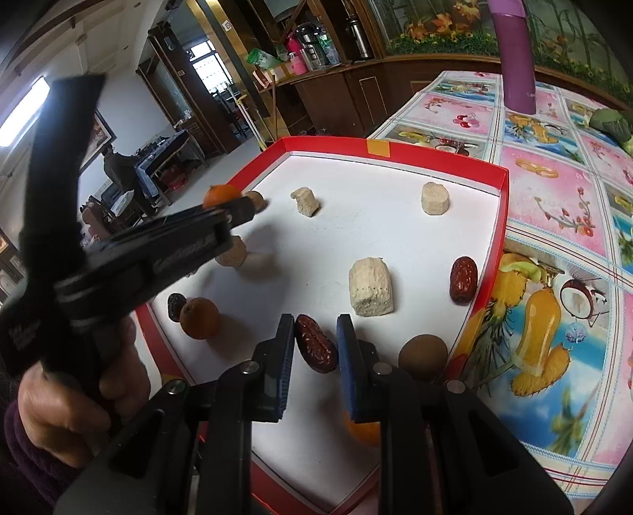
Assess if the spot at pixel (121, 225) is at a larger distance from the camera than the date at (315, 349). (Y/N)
Y

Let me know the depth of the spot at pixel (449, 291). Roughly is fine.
The camera is 5 inches from the spot at pixel (449, 291).

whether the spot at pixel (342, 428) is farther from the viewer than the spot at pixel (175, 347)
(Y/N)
N

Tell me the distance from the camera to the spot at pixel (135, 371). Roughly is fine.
I'd say 4 inches.

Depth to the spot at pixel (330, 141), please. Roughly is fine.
10 inches.

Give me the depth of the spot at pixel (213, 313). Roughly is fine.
Close to 6 inches.

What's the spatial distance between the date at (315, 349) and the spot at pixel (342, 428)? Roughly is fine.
About 2 inches.

